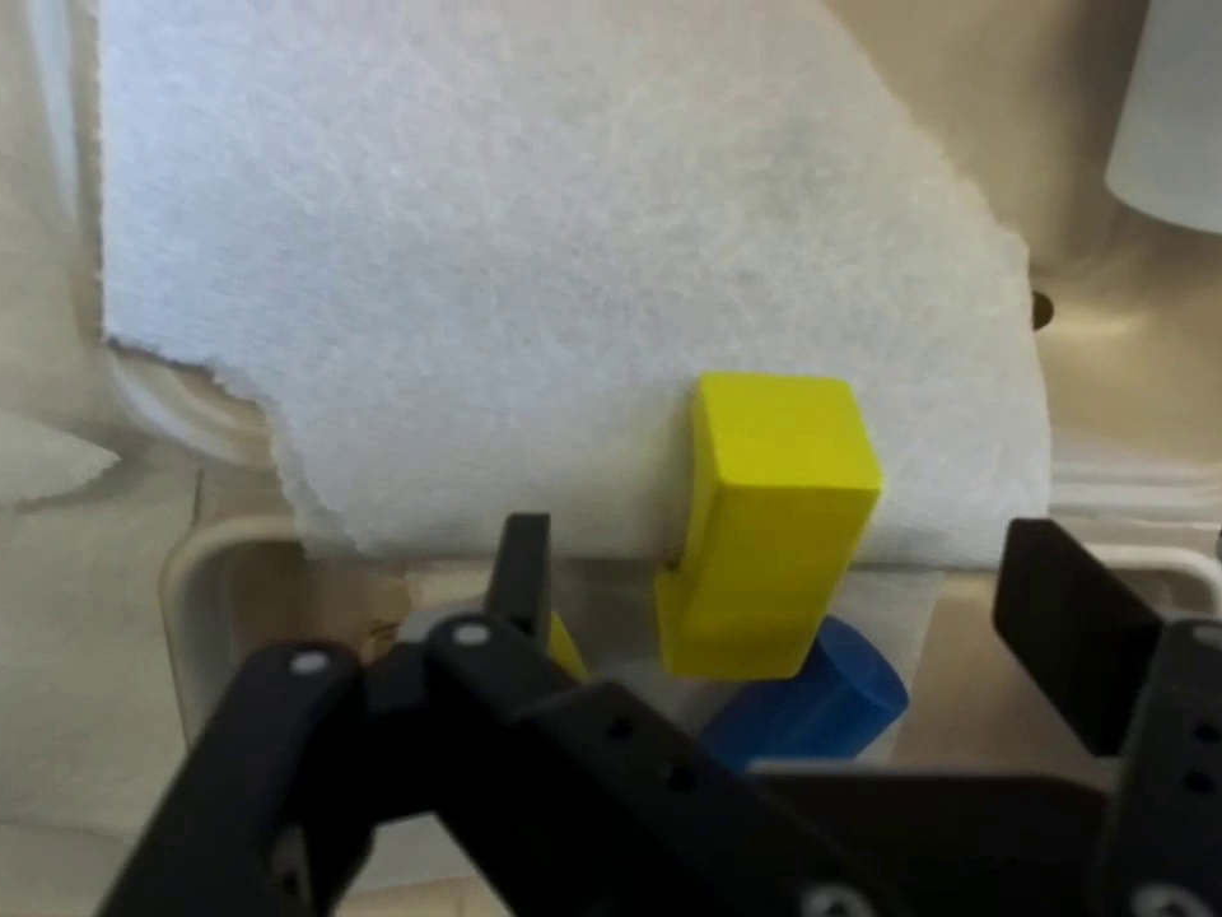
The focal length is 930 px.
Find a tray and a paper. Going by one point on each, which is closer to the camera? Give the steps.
Tray: at (1190, 408), depth ~ 19.9 cm
Paper: at (541, 255), depth ~ 17.1 cm
Depths: 17.1 < 19.9
Closer: paper
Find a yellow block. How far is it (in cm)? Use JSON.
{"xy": [775, 535], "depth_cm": 16.5}
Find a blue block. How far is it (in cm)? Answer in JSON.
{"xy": [807, 715], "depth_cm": 21.5}
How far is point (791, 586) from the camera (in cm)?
17.5
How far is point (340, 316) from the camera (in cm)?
16.4
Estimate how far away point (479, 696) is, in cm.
10.5
